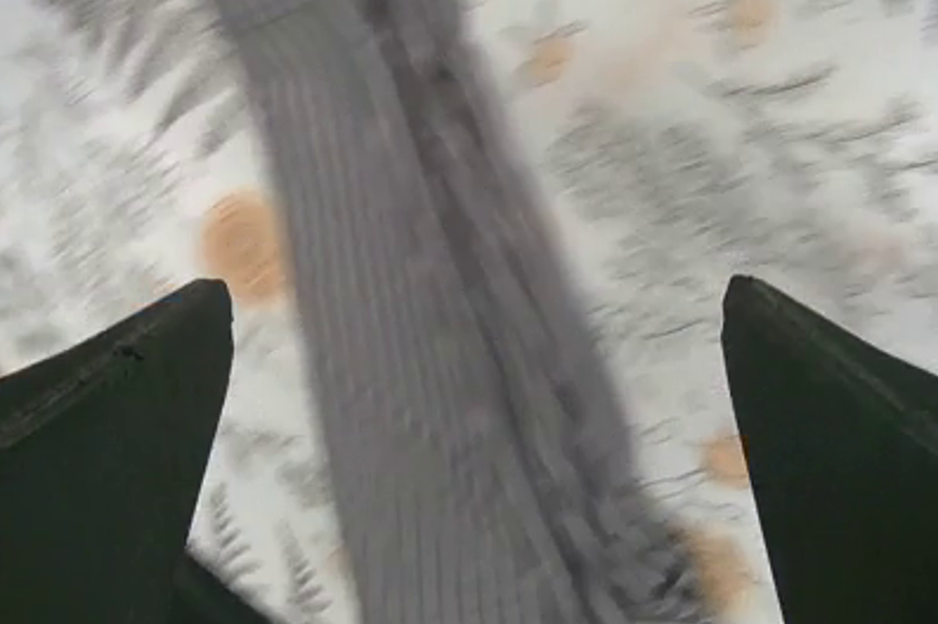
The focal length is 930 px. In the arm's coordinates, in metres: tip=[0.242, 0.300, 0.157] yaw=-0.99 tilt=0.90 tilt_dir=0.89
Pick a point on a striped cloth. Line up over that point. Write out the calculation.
Striped cloth: at (513, 549)
Spot straight below the gripper: (655, 230)
Offset right in the picture ≈ -0.047 m
Offset up in the picture ≈ -0.108 m
Picture right, in the arm's axes = (cos(yaw), sin(yaw)) = (cos(-0.99), sin(-0.99)) = (0.549, -0.836)
Picture up, in the arm's axes = (-sin(yaw), cos(yaw)) = (0.836, 0.549)
Move = offset right × picture right + offset up × picture up = -0.047 × (0.549, -0.836) + (-0.108) × (0.836, 0.549) = (-0.116, -0.020) m
Target = tip + move = (0.242, 0.300) + (-0.116, -0.020) = (0.126, 0.280) m
Length of the move = √((-0.116)² + (-0.020)²) = 0.118 m
Lined up before moving (within 0.02 m)? 0.118 ≥ 0.02, so no
